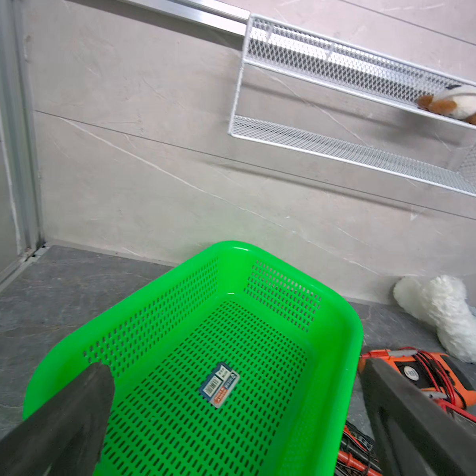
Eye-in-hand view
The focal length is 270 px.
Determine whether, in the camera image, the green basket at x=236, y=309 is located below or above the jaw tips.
above
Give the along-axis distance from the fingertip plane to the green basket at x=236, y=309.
0.309 metres
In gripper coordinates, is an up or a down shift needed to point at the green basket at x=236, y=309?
down
